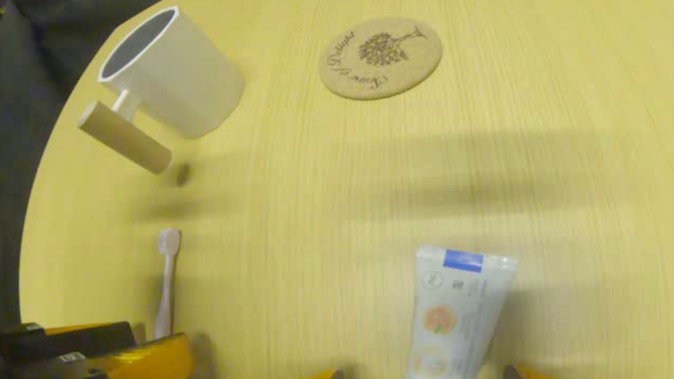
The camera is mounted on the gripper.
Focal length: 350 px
Which would the camera see as farther away: the coaster at (x=380, y=59) or the cup at (x=171, y=72)?
the coaster
Checking: how far is the coaster at (x=380, y=59) from the cup at (x=171, y=72)?
about 146 mm
Which is farther away in this picture, point (x=358, y=339) or point (x=200, y=200)?
point (x=200, y=200)
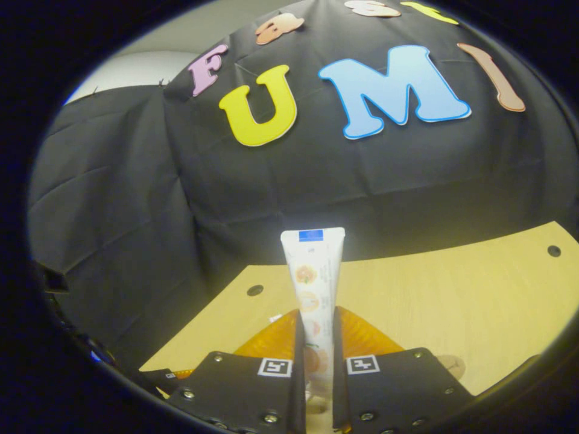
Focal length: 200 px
Which would the camera see as farther away: the toothpaste tube at (x=314, y=283) or point (x=199, y=219)?
point (x=199, y=219)
Checking: how far is point (x=346, y=284) from the toothpaste tube at (x=314, y=283)?
about 347 mm
Which is farther away in this picture, point (x=440, y=318) or point (x=346, y=284)?
point (x=346, y=284)
